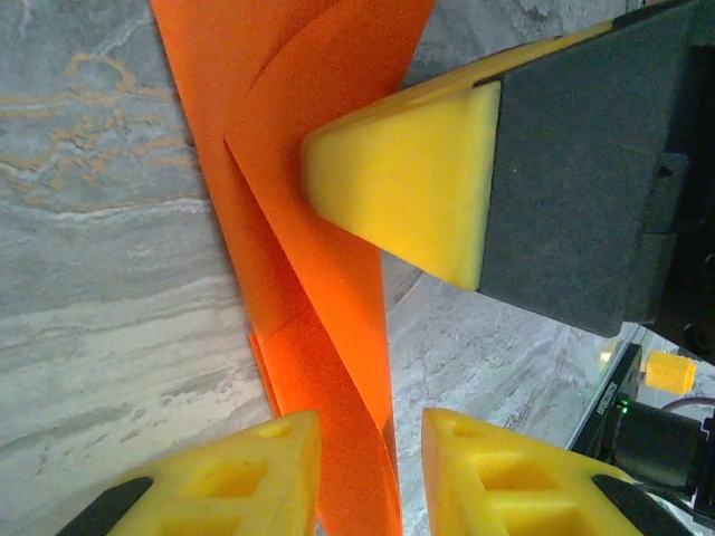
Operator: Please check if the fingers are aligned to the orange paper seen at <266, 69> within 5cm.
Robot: No.
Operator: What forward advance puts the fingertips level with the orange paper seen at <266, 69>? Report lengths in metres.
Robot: Roughly 0.030m.
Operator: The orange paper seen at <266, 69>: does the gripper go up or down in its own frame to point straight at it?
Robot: Up.
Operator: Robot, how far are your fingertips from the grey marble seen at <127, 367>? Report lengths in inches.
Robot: Roughly 1.9in.
